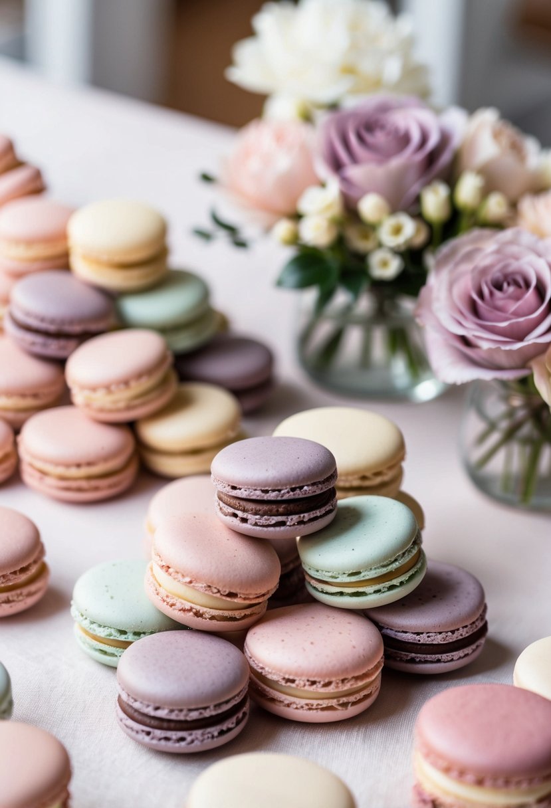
Of the mauve rose at 389,149 and the pale green macaron at 364,554, the more remote from the camera is the mauve rose.
The span of the clear glass vase at 367,347 along its longest direction is 8cm.
Tip to tip, the cream macaron shell at 355,447 measures about 5cm.
Width-wise, the pale green macaron at 364,554 comes in at 4cm.
The mauve rose at 389,149 is approximately 6cm in width.
A grasp on the macaron at 314,663 requires a jaw opening of about 5cm.
